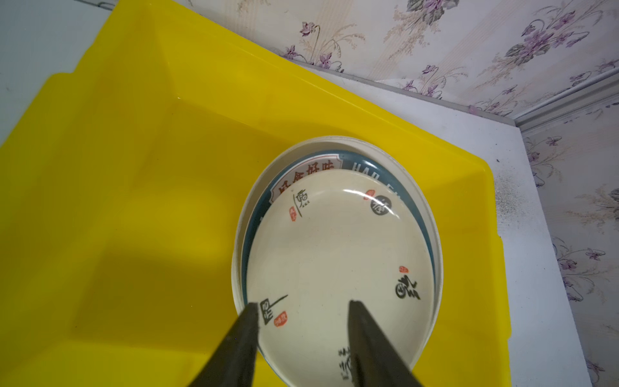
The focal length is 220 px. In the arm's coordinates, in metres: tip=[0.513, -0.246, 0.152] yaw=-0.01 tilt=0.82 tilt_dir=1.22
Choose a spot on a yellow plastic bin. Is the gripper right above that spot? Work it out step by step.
Yellow plastic bin: at (153, 170)
Where the gripper would land: (274, 296)
Offset right in the picture ≈ -0.106 m
Offset up in the picture ≈ 0.102 m
Picture right, in the arm's axes = (cos(yaw), sin(yaw)) = (cos(-0.01), sin(-0.01)) = (1.000, -0.010)
Picture up, in the arm's axes = (-sin(yaw), cos(yaw)) = (0.010, 1.000)
Move = offset right * picture right + offset up * picture up = -0.106 * (1.000, -0.010) + 0.102 * (0.010, 1.000) = (-0.105, 0.103) m
Target = tip + move = (0.513, -0.246) + (-0.105, 0.103) = (0.408, -0.143) m
Distance to move = sqrt((-0.105)^2 + 0.103^2) = 0.147 m
Lined up (within 0.02 m)? 0.147 >= 0.02, so no
